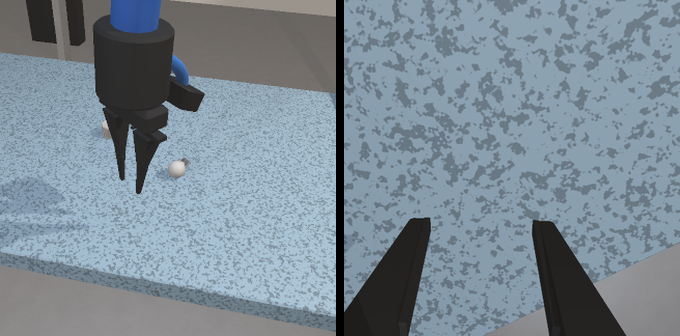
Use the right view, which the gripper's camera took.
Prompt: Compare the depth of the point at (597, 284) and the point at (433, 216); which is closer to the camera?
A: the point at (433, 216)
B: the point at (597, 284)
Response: A

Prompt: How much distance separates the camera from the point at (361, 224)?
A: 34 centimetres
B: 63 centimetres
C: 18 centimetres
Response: C

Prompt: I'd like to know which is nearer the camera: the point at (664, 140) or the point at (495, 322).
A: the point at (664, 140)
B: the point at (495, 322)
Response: A

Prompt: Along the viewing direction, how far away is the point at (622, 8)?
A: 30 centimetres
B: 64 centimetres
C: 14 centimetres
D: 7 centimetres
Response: C

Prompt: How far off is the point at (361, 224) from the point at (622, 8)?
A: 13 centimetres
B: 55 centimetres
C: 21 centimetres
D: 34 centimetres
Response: A

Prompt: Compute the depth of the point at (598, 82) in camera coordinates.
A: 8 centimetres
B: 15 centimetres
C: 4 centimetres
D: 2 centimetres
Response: B

